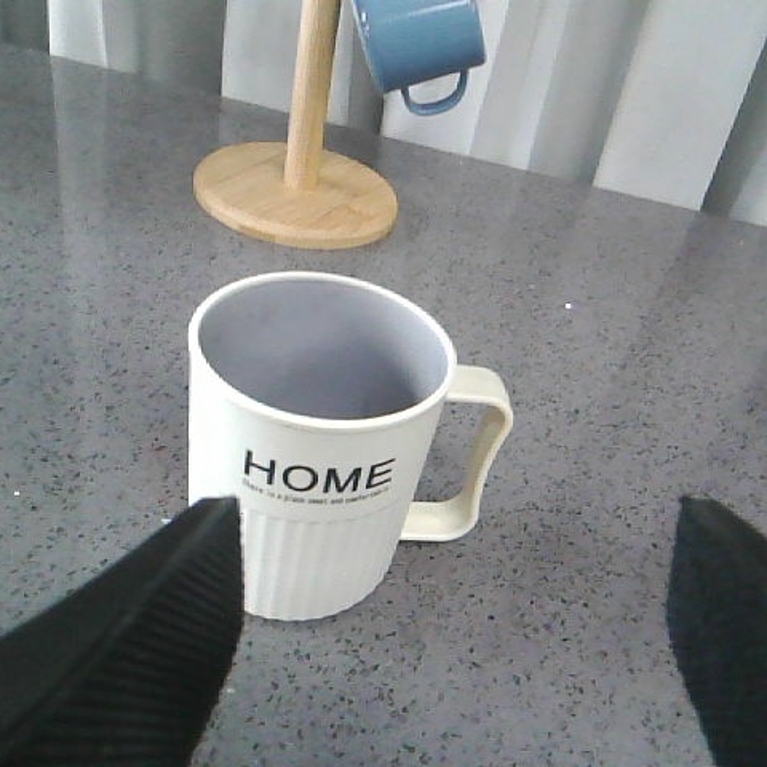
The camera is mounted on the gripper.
Would shifting the gripper to the left, as the camera sees it, shrink its sideways misalignment with the cup?
A: no
B: yes
Answer: B
Which side of the gripper, from the camera's view, would a correct description put the cup on, left or right?
A: right
B: left
Answer: B
